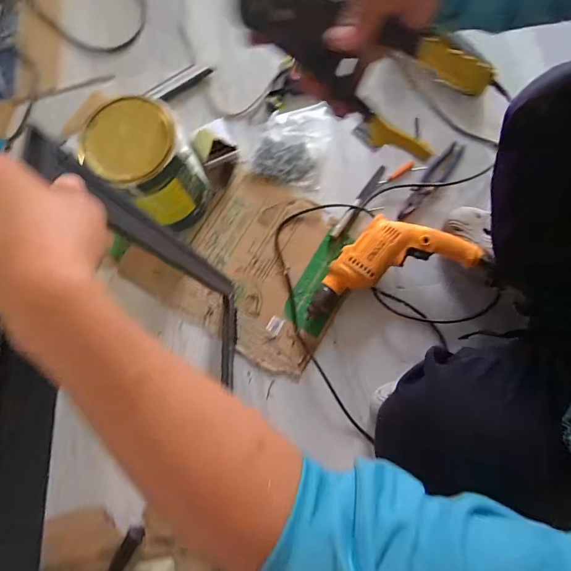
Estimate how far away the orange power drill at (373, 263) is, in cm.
68.4
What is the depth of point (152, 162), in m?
0.59
